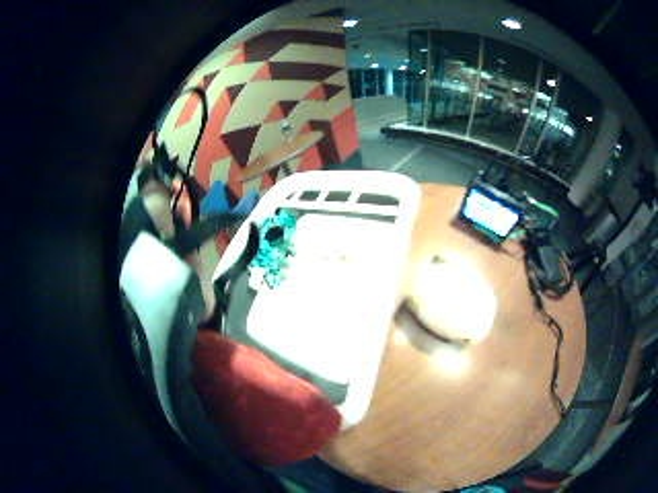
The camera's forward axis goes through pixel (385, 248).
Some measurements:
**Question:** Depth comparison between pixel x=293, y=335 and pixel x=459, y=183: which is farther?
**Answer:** My answer is pixel x=459, y=183.

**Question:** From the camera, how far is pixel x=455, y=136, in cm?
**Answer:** About 204.6 centimetres from the camera.

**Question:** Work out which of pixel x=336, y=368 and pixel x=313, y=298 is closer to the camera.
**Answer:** It's pixel x=336, y=368.

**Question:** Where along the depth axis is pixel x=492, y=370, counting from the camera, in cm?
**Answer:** Roughly 18.8 centimetres.

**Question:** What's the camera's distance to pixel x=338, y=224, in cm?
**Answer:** It's about 31.6 centimetres away.

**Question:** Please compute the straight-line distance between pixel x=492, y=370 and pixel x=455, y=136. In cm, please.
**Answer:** Roughly 280.4 centimetres.

